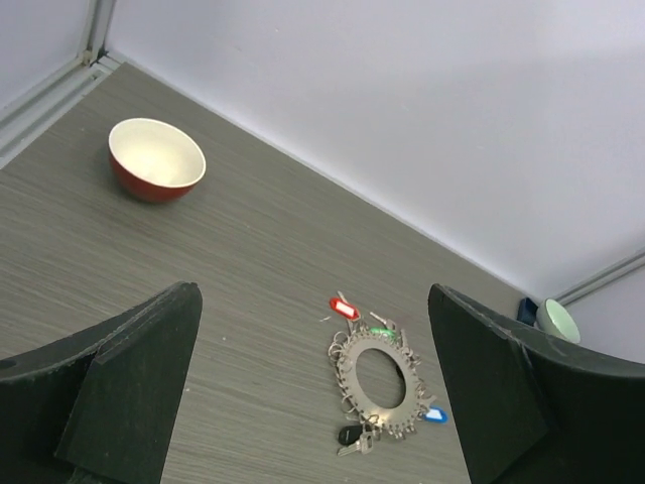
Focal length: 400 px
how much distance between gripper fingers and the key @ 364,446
roughly 39.9 cm
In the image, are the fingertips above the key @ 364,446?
yes
